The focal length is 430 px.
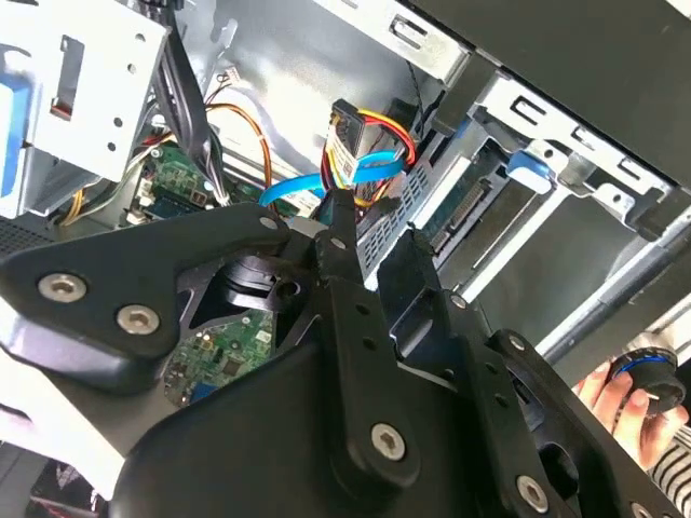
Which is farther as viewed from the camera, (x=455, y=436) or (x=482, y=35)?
(x=482, y=35)

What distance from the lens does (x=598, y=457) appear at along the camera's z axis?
0.086m

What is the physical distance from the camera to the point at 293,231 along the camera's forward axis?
11.7cm

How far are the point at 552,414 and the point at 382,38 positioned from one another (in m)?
0.113

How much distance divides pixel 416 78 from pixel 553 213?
12.7 centimetres

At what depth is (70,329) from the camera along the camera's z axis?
60 millimetres

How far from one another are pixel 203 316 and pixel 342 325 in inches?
1.47

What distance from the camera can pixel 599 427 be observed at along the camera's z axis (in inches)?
3.77

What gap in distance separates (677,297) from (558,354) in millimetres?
52

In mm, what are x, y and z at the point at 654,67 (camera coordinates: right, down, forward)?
(94, -57, 128)

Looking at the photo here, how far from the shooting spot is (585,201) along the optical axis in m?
0.234

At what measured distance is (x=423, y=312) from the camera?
0.120 metres

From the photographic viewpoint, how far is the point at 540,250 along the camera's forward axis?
0.847ft

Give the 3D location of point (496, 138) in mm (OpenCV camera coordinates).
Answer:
(59, -46, 166)

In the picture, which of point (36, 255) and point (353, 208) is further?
point (353, 208)

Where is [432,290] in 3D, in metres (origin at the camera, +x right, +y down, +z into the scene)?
(0.025, 0.010, 0.122)

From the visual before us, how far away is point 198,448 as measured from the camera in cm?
5.6

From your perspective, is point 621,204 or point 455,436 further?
point 621,204

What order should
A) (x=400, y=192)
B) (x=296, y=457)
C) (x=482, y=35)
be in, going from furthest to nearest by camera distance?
(x=400, y=192) > (x=482, y=35) > (x=296, y=457)

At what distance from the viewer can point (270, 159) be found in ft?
0.969

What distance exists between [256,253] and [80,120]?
9.9 cm

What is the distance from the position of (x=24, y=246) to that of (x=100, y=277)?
29.0 centimetres

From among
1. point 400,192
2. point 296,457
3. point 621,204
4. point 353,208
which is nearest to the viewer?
point 296,457
